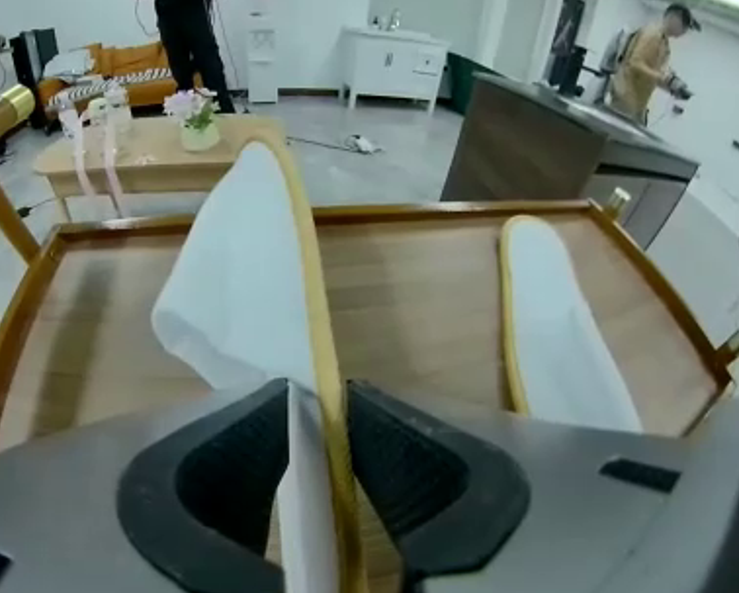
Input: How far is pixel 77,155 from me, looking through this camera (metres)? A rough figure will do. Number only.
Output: 0.57
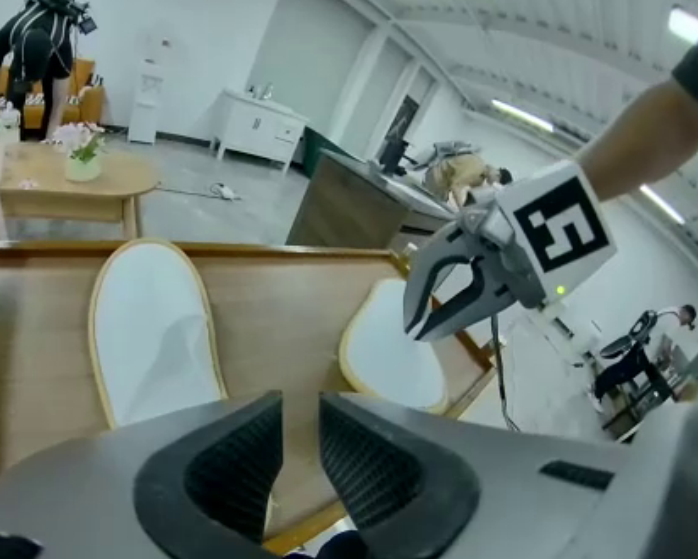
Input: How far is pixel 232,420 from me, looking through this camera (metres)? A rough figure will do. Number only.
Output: 0.07
